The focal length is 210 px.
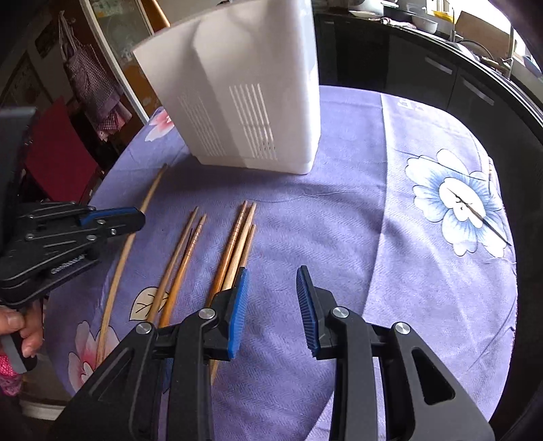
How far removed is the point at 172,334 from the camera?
0.209ft

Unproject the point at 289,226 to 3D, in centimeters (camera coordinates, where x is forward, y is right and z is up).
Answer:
(16.9, 1.6, -0.2)

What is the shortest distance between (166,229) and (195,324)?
0.497 feet

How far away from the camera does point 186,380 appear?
4.3cm

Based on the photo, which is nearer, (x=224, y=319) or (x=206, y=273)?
(x=224, y=319)

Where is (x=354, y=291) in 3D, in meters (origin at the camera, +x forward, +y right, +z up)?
(0.133, 0.060, -0.048)

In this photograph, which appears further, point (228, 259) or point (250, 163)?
point (250, 163)

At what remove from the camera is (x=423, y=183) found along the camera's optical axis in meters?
0.16

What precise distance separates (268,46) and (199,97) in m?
0.07

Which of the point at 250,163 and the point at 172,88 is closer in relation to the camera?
the point at 172,88

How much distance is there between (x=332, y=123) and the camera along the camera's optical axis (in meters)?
0.23

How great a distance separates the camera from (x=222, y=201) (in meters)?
0.20

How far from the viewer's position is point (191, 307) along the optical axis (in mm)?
149

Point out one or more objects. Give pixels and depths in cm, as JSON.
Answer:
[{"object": "purple flowered tablecloth", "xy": [373, 203], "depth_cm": 16.4}, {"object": "single long light chopstick", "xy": [147, 199], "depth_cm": 22.0}, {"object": "white slotted utensil holder", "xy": [244, 101], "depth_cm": 13.3}]

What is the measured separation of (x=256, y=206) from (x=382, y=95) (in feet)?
0.90

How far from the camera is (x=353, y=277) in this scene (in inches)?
5.46

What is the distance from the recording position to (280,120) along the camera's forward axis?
5.56 inches

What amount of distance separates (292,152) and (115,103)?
4.254ft
